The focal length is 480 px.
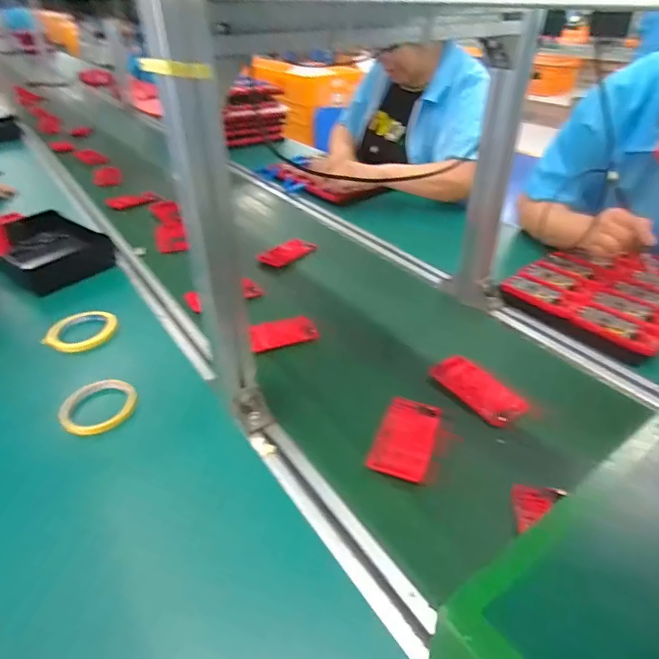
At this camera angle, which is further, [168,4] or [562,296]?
[562,296]

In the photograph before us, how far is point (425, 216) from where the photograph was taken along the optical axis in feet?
3.979

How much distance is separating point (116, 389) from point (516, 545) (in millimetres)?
512

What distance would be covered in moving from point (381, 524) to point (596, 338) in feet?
1.456

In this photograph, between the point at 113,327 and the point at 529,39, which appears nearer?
the point at 529,39

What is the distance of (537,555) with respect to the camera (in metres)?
0.345

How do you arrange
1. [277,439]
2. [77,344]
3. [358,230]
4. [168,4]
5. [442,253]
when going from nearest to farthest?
[168,4], [277,439], [77,344], [358,230], [442,253]

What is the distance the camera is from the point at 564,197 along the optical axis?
865 mm

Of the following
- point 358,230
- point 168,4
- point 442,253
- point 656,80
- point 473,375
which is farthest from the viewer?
point 442,253

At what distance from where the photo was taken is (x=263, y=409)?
0.590 m

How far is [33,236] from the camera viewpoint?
3.157ft

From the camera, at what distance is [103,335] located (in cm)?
73.2

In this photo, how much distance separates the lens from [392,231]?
48.89 inches

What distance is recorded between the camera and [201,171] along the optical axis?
43.3cm

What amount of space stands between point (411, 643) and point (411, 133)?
109.4cm

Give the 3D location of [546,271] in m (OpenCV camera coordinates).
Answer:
(0.379, -0.102, 0.825)

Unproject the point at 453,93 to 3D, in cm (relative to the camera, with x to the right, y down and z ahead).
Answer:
(29.4, -56.1, 112.2)

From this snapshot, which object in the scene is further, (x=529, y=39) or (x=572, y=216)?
(x=572, y=216)

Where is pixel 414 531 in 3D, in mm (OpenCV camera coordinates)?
(91, 217, 513)

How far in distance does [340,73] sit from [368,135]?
1.486 m

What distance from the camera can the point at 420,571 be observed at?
49.8cm

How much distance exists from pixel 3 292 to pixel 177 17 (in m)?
0.653

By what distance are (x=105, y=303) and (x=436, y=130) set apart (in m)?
0.858
